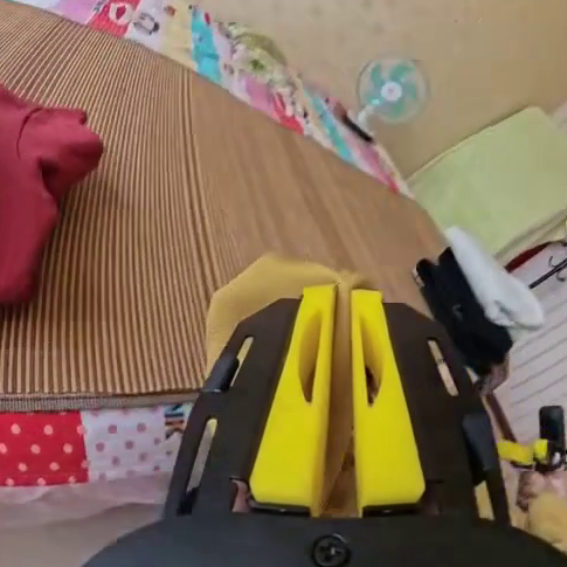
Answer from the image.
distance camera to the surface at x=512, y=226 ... 1.9 metres.
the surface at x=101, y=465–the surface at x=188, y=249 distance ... 0.3 metres.
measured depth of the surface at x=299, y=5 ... 1.3 metres.
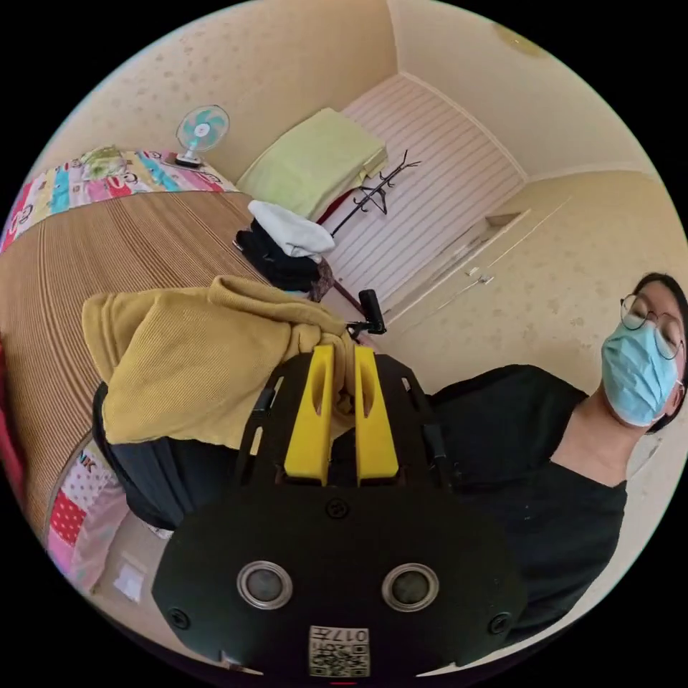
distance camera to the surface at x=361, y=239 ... 2.3 metres.
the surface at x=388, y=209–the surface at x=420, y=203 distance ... 0.4 metres.
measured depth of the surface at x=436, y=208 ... 1.9 metres.
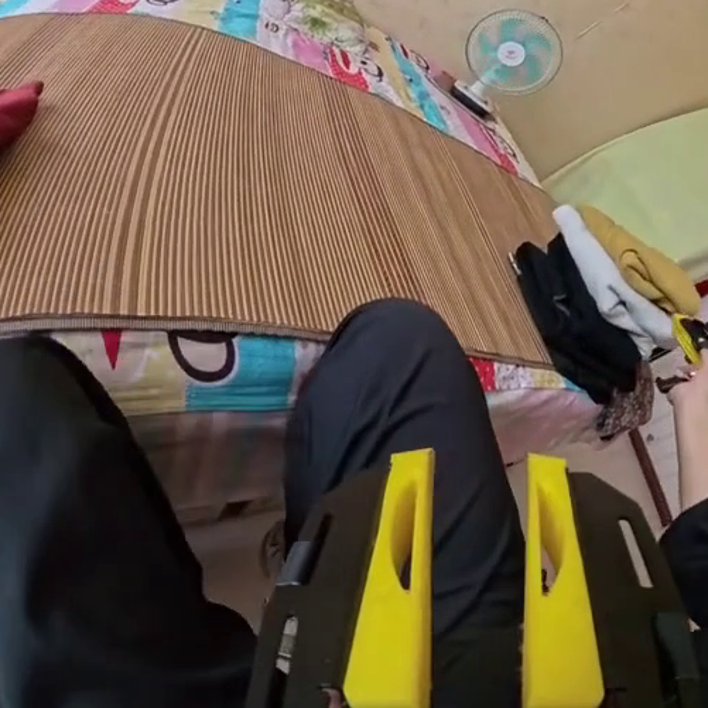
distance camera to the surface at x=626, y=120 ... 1.8 metres.
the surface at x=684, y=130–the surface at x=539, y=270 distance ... 2.0 metres.
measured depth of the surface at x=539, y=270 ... 0.8 metres.
